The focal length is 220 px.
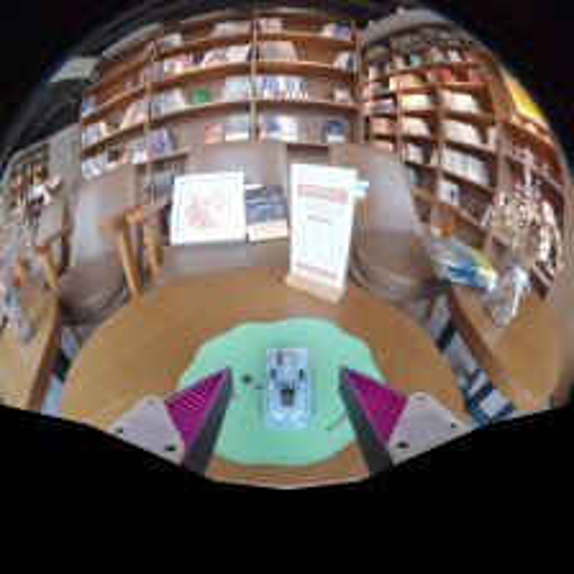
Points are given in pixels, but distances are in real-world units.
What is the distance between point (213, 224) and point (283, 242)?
0.279 metres

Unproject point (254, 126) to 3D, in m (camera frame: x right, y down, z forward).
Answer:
(-0.247, -1.220, 1.388)

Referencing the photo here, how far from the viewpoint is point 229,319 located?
345 mm

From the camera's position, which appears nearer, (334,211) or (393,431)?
(393,431)

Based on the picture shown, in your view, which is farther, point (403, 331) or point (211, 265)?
point (211, 265)

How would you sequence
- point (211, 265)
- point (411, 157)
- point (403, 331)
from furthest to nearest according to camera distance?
point (411, 157), point (211, 265), point (403, 331)

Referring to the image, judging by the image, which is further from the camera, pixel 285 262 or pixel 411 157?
pixel 411 157

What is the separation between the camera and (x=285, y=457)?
177 millimetres

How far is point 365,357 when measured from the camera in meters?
0.283

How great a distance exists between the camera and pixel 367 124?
111.23 inches

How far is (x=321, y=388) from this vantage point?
9.74 inches

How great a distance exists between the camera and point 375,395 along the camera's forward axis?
4.23 inches

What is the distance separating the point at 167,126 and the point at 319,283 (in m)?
2.080

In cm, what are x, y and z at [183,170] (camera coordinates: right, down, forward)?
(-86.3, -96.0, 153.6)

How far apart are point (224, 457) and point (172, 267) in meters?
0.632

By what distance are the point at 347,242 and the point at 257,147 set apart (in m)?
0.770

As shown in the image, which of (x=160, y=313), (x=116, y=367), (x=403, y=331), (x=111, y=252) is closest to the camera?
(x=116, y=367)

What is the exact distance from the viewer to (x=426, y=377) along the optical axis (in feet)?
0.807

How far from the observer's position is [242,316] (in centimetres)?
35.0

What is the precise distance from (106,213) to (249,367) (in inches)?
41.68

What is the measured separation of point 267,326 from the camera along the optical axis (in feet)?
1.090

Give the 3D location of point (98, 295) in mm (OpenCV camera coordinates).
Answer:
(-634, 33, 548)

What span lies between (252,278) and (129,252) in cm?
54.8
